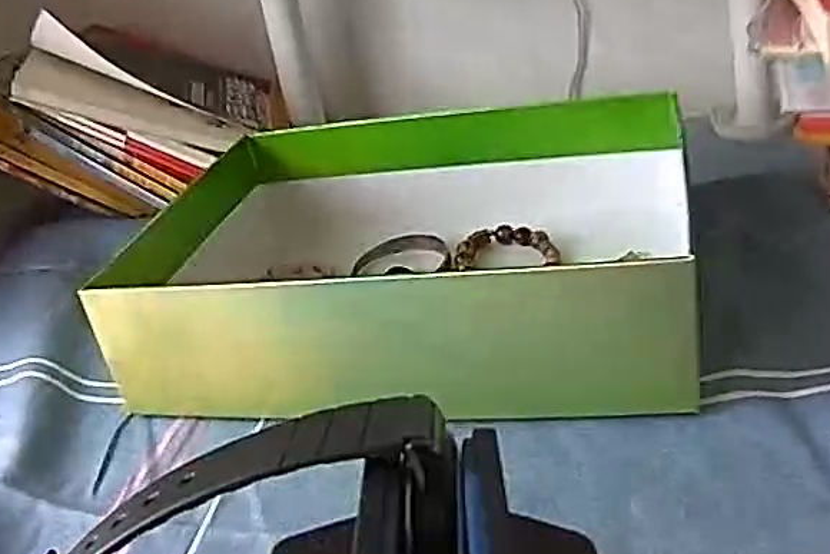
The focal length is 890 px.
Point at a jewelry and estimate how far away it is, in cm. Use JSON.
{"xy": [395, 244], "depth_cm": 51.8}
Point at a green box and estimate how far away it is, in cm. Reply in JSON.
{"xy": [594, 334], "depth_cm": 33.6}
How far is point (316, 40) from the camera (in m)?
0.696
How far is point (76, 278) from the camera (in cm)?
56.8
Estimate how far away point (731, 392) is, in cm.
35.2
